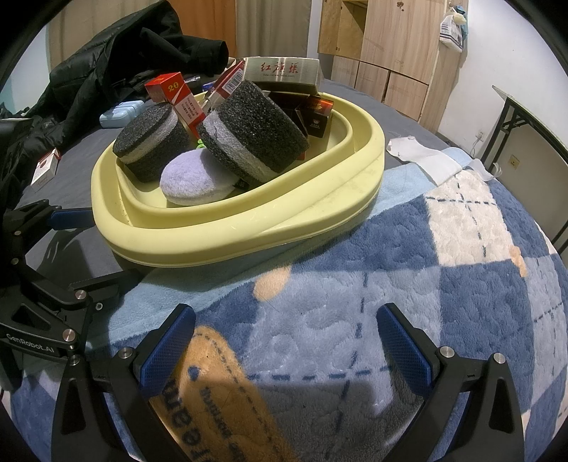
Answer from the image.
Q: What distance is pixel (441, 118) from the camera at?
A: 52.4in
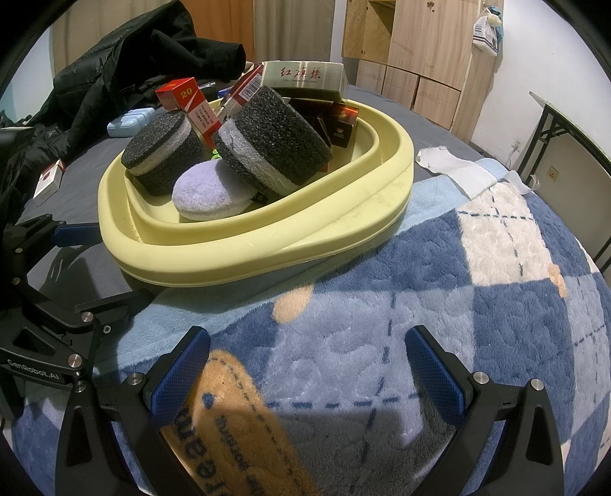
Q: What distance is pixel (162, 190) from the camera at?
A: 6.6in
